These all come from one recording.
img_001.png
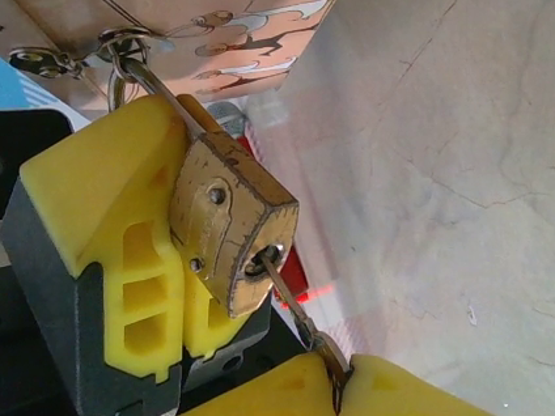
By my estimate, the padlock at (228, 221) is 10.2 cm from the camera.
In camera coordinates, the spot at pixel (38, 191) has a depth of 11.4 cm.
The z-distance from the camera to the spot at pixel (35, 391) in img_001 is 13.9 cm.
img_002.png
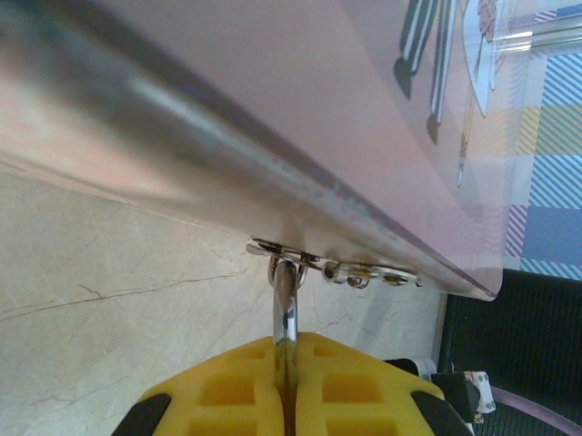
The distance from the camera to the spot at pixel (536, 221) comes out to 58.1 cm.
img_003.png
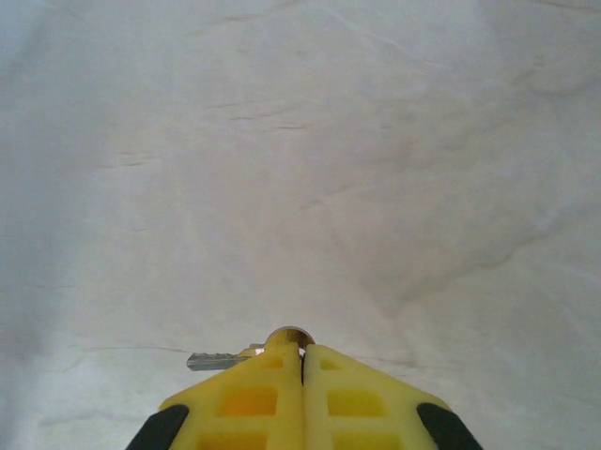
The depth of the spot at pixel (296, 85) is 11.4 cm.
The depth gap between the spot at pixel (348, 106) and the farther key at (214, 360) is 3.9 cm.
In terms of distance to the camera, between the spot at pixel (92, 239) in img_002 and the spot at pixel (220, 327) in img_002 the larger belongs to the spot at pixel (220, 327) in img_002.
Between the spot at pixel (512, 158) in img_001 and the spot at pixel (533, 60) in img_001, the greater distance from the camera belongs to the spot at pixel (512, 158) in img_001.
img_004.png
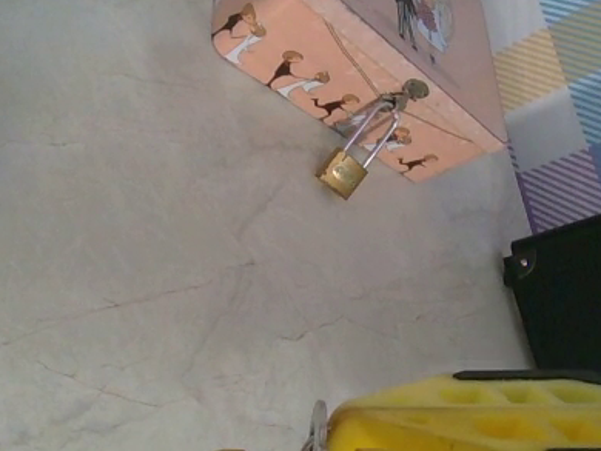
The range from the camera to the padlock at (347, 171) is 42.6 cm.
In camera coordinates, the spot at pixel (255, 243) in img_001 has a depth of 9.9 cm.
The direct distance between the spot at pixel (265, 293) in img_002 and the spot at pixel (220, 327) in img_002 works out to 2.9 cm.
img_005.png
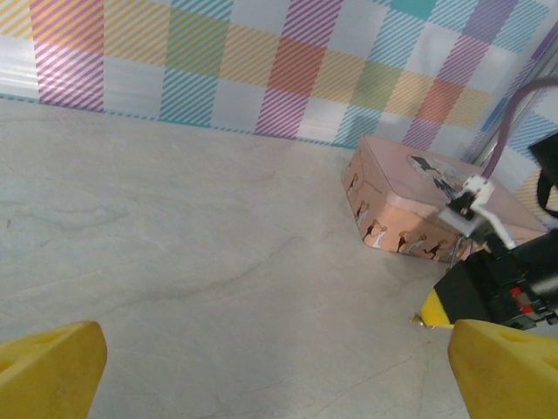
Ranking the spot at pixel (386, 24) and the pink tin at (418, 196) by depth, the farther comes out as the spot at pixel (386, 24).
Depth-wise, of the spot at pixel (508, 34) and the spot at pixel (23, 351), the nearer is the spot at pixel (23, 351).
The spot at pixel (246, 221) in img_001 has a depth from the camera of 9.8 cm.
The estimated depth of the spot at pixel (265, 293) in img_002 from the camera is 16.5 cm.
